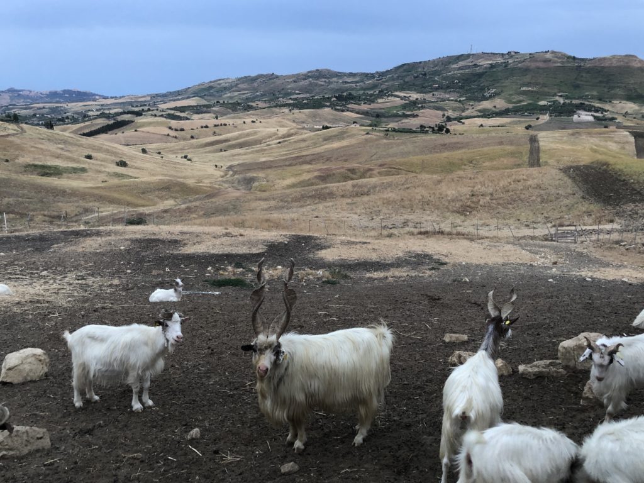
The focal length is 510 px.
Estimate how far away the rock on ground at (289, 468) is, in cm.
604.7
